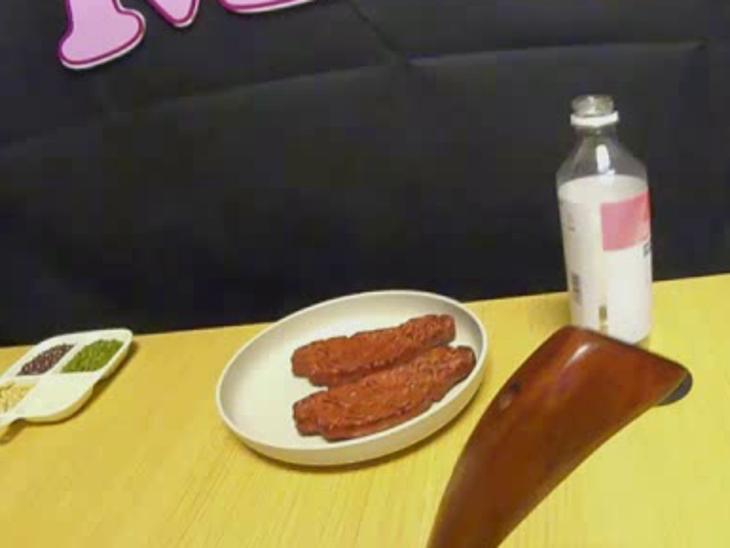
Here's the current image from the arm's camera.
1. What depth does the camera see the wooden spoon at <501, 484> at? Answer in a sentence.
That's 10.9 cm.
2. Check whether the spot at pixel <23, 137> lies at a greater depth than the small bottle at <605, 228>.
Yes.
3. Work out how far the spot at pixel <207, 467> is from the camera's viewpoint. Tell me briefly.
38.0 cm from the camera.
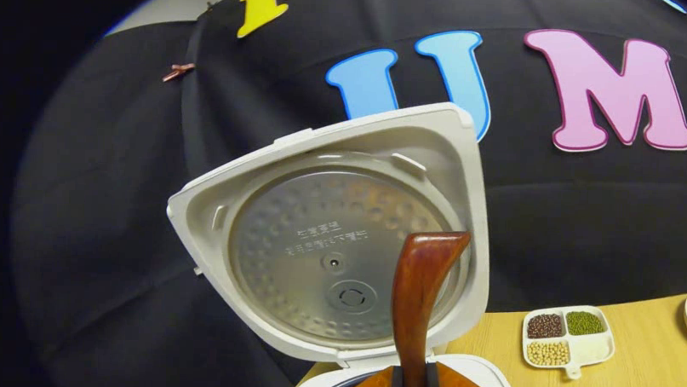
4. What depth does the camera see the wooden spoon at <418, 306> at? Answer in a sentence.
That's 9.8 cm.
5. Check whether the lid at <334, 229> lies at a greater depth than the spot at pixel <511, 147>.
No.
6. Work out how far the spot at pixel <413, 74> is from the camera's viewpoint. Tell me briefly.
49.5 cm from the camera.
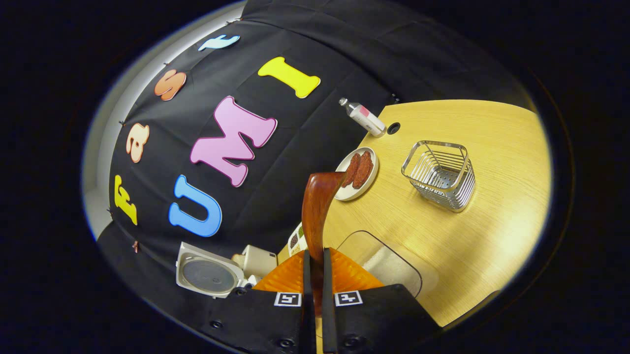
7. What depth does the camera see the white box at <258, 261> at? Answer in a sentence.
That's 55.5 cm.
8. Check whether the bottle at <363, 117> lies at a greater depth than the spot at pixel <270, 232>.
No.
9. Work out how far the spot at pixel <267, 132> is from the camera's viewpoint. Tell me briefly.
61.6 cm from the camera.
